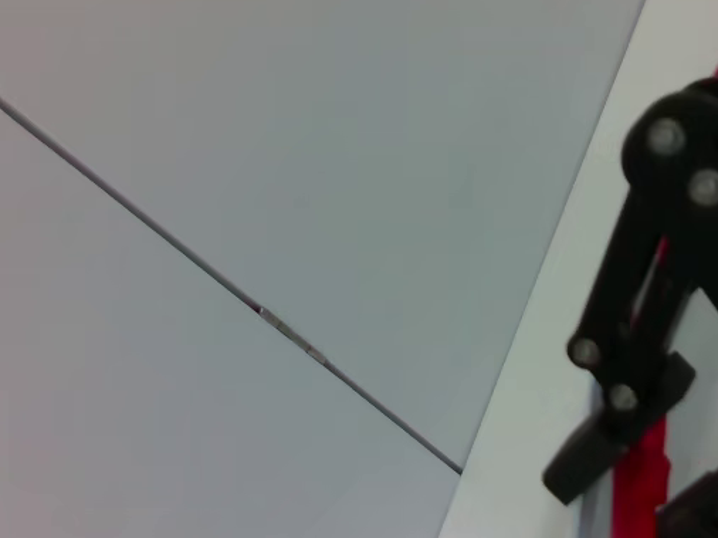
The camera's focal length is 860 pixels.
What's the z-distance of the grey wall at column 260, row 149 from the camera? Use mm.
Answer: 404mm
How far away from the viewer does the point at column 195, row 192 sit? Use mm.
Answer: 380mm
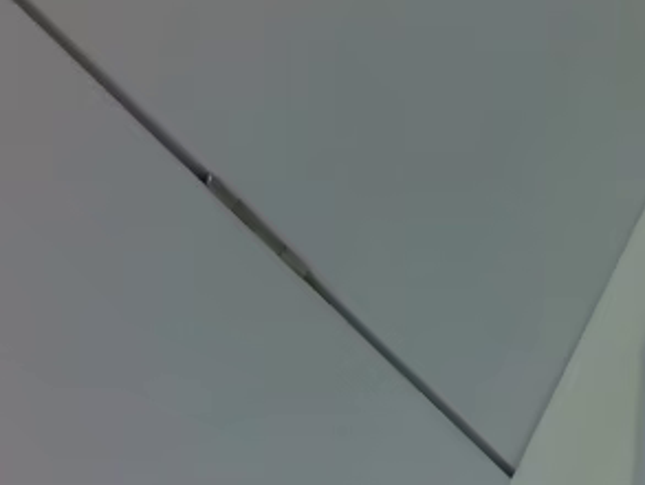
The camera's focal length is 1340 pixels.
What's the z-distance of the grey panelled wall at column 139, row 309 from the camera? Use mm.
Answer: 384mm
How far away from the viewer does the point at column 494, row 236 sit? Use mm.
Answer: 475mm
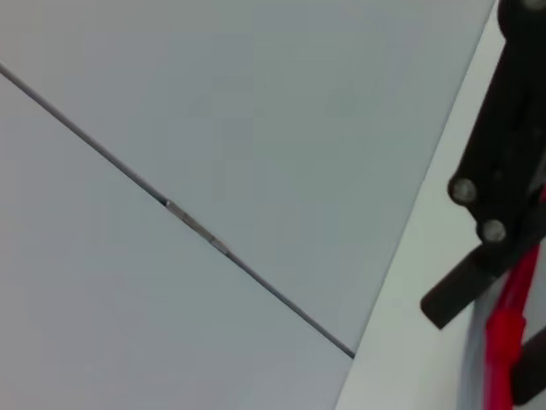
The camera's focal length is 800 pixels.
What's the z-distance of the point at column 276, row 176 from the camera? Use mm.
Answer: 453mm
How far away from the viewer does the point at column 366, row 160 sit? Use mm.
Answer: 507mm
